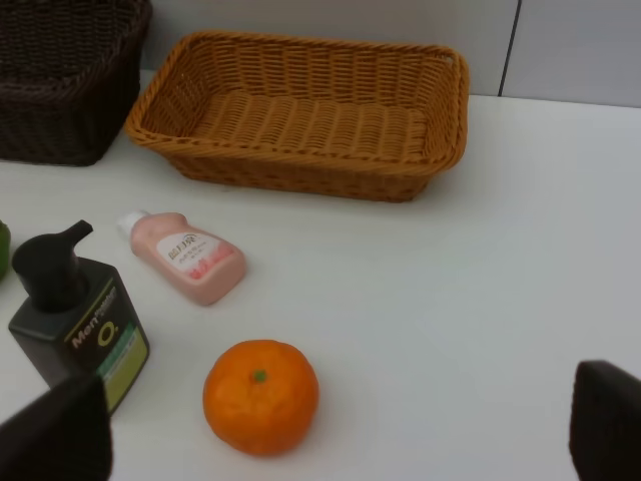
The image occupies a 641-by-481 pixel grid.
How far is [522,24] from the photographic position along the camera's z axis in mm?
597

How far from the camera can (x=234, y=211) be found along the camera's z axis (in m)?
0.54

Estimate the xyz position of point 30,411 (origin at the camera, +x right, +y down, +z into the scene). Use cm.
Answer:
(-4.7, 2.7, 10.0)

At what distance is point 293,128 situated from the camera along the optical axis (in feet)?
2.02

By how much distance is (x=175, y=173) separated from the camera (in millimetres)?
582

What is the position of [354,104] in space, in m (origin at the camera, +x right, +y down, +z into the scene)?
(0.036, -0.149, 0.640)

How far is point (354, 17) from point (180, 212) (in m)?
0.27

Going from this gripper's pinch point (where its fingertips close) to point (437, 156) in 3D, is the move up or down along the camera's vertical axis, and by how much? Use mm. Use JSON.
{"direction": "up", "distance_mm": 102}

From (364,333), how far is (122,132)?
0.35 meters

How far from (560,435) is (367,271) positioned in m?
0.18

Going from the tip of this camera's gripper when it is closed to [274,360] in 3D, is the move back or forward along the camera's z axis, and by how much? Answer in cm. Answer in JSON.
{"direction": "forward", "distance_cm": 25.5}

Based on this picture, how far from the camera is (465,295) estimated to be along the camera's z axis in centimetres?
46.8

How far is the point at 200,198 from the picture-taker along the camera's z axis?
0.56 metres

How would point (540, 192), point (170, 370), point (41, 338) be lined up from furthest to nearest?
1. point (540, 192)
2. point (170, 370)
3. point (41, 338)

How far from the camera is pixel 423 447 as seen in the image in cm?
38.3

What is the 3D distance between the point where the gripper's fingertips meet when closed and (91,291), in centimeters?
27.8

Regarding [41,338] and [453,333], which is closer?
[41,338]

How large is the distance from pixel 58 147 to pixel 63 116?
1.81 inches

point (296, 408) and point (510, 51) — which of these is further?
point (510, 51)

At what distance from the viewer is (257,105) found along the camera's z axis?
0.65 metres

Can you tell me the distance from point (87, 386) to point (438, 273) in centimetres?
39.9

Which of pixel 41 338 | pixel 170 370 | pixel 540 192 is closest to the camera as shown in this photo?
pixel 41 338

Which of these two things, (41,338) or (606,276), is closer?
(41,338)

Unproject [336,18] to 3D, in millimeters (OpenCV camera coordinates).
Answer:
(17, -235, 631)

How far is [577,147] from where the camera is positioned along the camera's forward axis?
1.948 feet

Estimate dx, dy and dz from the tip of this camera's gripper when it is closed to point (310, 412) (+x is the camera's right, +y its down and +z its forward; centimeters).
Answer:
(-1.0, 7.3, 25.6)

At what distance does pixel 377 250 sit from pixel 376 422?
0.513 ft
